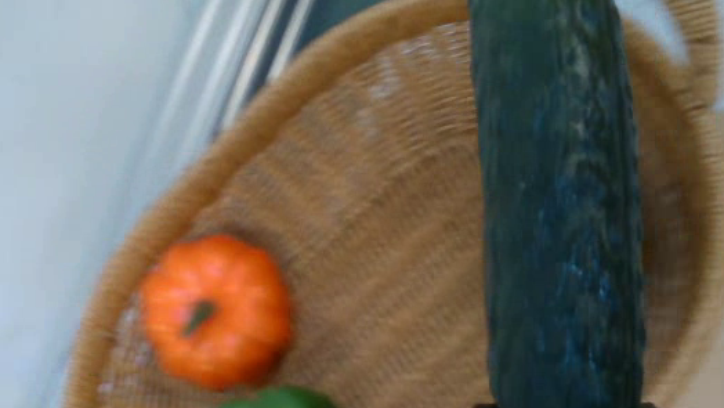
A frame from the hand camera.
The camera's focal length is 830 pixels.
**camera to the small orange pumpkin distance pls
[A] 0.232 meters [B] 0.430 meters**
B

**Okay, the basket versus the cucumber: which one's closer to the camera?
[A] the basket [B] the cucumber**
B

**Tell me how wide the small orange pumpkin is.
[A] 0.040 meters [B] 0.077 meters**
B

